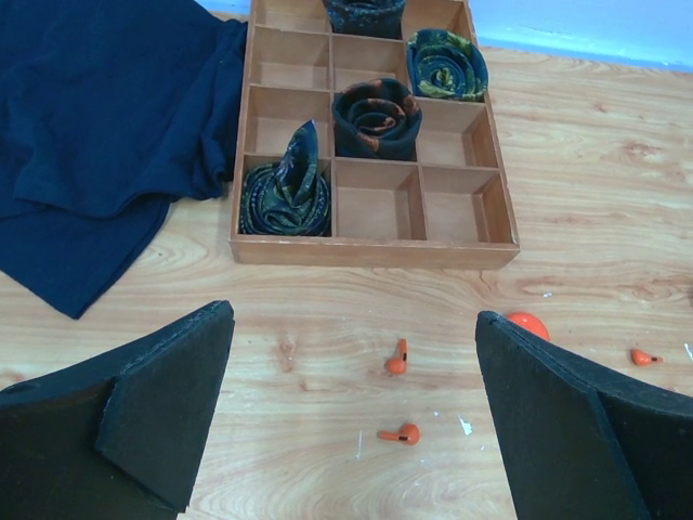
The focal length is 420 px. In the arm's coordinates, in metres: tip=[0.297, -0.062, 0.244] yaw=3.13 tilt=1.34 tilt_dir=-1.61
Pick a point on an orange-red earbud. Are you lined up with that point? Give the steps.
Orange-red earbud: at (407, 433)
Spot straight below the gripper: (316, 407)
Error right in the image ≈ 0.075 m
Error up in the image ≈ -0.018 m
Image right, in the arm's axes = (cos(yaw), sin(yaw)) = (cos(3.13), sin(3.13)) = (-1.000, 0.012)
Image up, in the arm's axes = (-sin(yaw), cos(yaw)) = (-0.012, -1.000)
Move = error right * image right + error up * image up = 0.075 * (-1.000, 0.012) + (-0.018) * (-0.012, -1.000) = (-0.075, 0.019) m
Goal = tip + move = (0.297, -0.062) + (-0.075, 0.019) = (0.222, -0.043) m
Length of the move = sqrt((-0.075)^2 + 0.019^2) = 0.077 m
Lined up (within 0.02 m)? 0.077 >= 0.02, so no
